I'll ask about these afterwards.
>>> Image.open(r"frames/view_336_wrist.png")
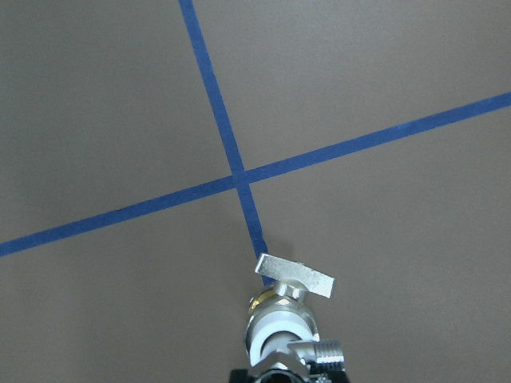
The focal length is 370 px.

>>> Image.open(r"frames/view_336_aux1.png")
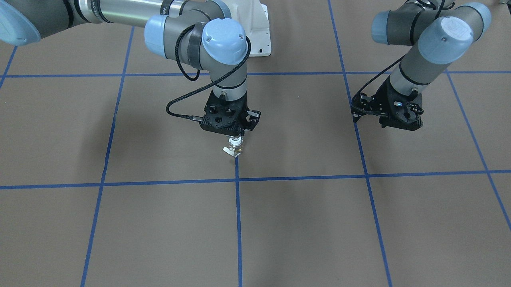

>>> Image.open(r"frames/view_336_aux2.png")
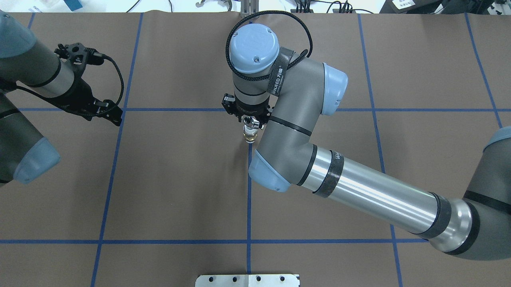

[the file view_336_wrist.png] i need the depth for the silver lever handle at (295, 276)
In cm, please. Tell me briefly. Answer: It's about 22.3 centimetres away.
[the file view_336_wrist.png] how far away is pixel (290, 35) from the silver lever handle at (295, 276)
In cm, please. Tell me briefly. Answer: Estimated: 18.2 centimetres.
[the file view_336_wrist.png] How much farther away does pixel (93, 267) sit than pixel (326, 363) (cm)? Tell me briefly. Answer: Roughly 12.4 centimetres.
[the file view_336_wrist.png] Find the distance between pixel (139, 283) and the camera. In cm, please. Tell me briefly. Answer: Roughly 28.2 centimetres from the viewpoint.
